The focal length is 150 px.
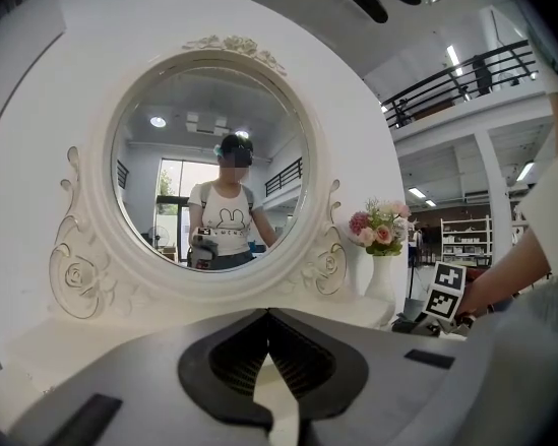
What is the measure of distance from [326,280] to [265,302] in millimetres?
166

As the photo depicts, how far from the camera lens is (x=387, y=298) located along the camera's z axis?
359mm

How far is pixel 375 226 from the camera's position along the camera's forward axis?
0.339m

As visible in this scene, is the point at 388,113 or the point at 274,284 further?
the point at 388,113

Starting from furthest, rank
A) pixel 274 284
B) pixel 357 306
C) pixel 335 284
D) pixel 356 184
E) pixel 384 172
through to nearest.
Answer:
1. pixel 384 172
2. pixel 356 184
3. pixel 335 284
4. pixel 357 306
5. pixel 274 284

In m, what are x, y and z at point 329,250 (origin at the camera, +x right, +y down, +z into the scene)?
(0.133, 0.071, 0.388)

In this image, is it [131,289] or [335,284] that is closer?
[131,289]

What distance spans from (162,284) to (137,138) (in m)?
0.298

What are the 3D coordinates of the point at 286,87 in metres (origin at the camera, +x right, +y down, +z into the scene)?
(0.028, -0.403, 0.376)

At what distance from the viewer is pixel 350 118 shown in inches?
21.68

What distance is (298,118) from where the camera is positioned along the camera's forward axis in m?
0.413

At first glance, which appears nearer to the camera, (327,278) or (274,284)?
(274,284)

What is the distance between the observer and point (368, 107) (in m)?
0.729

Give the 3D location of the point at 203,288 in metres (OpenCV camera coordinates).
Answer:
(-0.125, 0.110, 0.227)

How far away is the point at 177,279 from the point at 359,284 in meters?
0.505

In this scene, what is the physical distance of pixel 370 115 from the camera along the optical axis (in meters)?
0.715

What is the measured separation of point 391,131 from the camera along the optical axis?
2358 mm

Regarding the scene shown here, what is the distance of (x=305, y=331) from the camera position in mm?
71

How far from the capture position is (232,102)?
1.152 ft

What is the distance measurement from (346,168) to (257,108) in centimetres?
32.3

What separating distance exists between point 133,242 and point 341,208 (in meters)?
0.469

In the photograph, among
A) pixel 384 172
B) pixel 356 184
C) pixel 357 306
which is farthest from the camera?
pixel 384 172

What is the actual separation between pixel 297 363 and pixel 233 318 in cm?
4.8
